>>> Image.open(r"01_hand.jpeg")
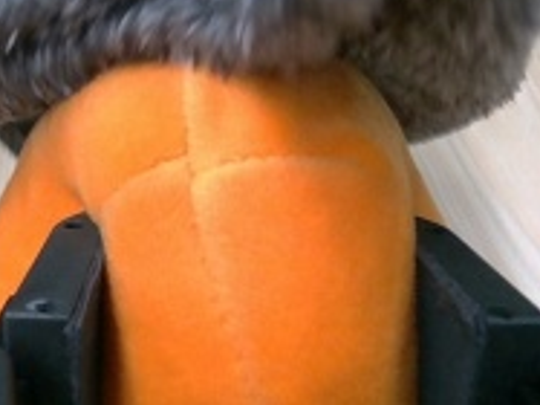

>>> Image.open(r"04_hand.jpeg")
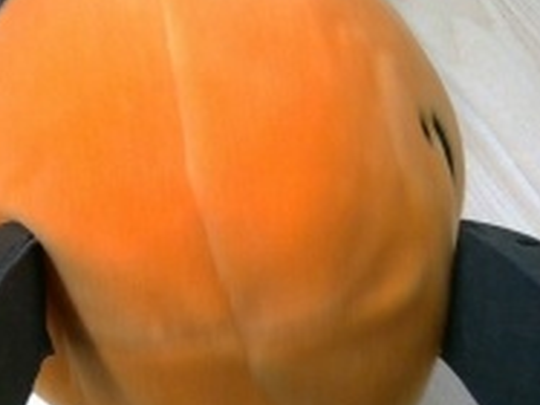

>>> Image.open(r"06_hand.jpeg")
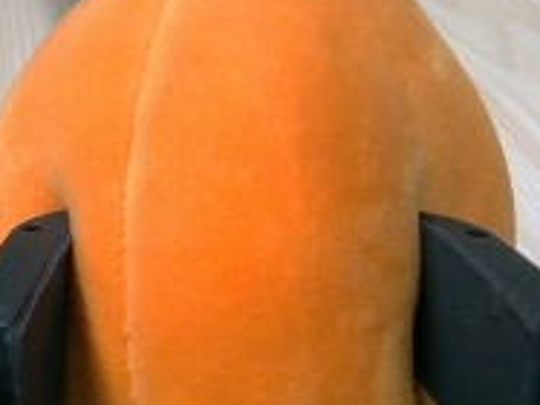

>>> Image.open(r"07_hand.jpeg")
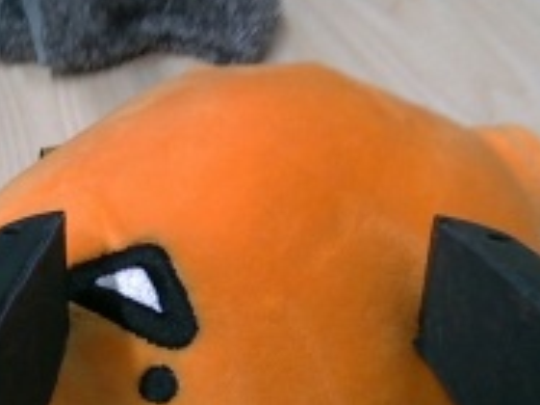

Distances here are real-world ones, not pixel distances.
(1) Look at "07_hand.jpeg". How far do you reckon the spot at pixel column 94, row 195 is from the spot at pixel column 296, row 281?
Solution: 3.5 cm
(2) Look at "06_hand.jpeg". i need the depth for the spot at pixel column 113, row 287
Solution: 7.9 cm
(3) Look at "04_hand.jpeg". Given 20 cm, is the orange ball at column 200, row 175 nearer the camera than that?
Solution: Yep
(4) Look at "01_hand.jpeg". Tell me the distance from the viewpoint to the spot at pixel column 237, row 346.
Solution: 7.4 cm
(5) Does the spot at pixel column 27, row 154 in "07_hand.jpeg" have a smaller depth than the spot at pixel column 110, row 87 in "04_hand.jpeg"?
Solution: Nope
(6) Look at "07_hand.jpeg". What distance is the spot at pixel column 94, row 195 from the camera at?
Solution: 10.0 cm
